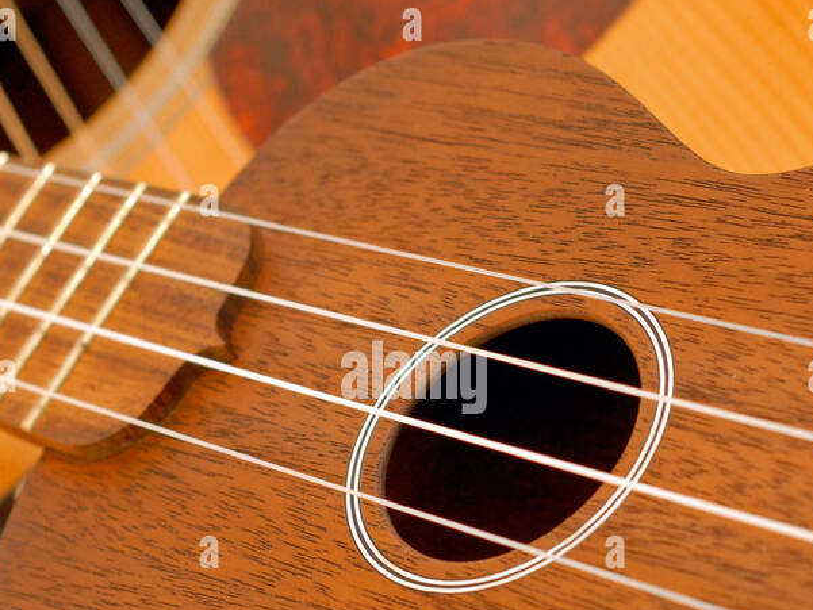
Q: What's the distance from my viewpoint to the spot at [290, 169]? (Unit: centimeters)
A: It's roughly 34.5 cm from the lens.
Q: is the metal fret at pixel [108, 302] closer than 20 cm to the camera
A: no
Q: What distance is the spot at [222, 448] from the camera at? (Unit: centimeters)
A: About 32.3 cm.
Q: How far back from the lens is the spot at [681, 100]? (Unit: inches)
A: It's about 14.5 in away.
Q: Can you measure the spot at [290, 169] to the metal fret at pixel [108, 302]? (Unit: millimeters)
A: My estimate is 36 mm.
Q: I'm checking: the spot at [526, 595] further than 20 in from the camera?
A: no
